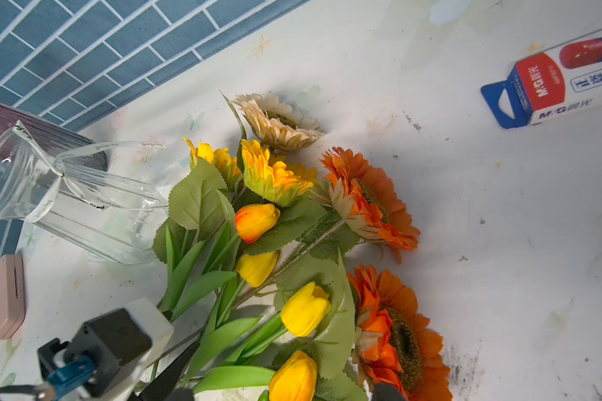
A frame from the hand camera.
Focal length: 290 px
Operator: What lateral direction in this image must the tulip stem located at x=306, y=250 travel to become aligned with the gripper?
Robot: Left.
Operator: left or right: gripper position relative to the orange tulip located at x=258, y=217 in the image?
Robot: Right.
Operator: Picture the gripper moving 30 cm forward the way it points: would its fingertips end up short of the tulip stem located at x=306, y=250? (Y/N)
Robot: N.
